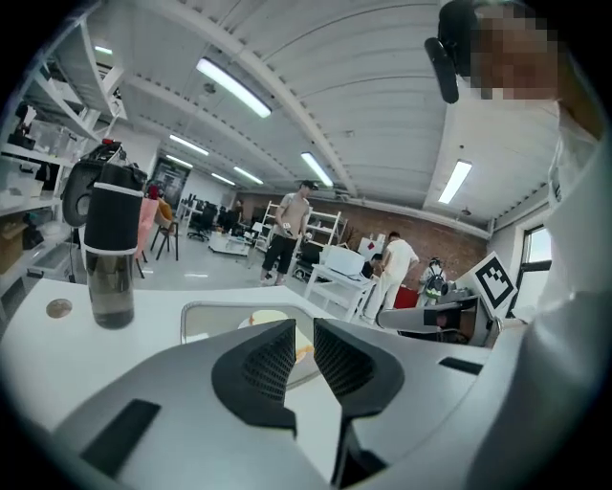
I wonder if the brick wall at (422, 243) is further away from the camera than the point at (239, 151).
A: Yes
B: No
B: No
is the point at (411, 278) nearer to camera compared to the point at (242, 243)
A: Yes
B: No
A: Yes
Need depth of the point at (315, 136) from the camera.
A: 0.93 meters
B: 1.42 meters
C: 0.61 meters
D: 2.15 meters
D: 2.15 meters
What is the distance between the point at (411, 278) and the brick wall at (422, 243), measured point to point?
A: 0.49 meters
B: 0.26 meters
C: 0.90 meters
C: 0.90 meters
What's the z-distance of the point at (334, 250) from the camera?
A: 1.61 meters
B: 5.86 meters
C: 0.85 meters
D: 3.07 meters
A: 1.61 meters
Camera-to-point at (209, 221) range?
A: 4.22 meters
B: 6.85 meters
A: 4.22 meters
